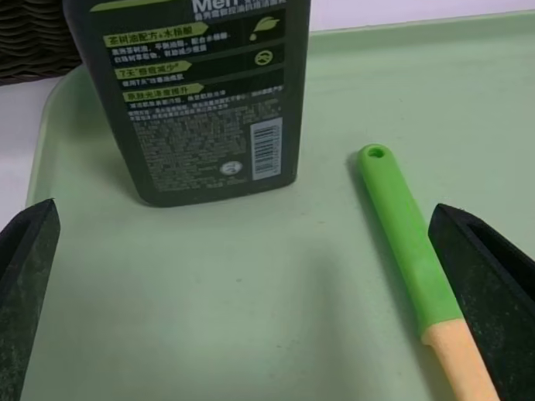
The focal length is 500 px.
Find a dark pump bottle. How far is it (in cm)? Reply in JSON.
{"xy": [189, 18], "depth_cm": 12.6}
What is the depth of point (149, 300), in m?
0.19
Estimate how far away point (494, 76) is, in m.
0.23
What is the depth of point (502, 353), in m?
0.09
